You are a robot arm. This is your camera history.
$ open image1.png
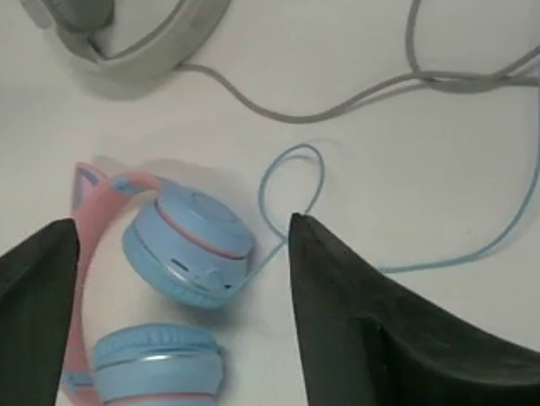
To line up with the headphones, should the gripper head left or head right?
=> left
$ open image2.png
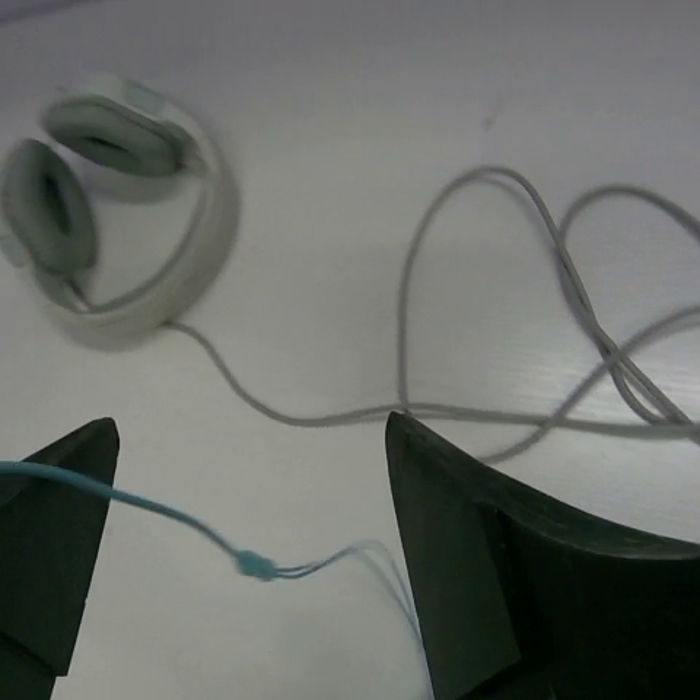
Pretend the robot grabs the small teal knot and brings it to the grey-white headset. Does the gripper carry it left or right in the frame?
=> left
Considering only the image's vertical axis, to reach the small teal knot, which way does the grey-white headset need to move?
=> down
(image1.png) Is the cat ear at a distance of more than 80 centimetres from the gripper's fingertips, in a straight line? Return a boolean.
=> false
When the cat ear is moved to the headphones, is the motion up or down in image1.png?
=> down
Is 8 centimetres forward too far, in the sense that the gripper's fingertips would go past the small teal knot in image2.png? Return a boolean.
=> true
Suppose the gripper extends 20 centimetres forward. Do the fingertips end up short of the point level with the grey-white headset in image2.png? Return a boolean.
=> true
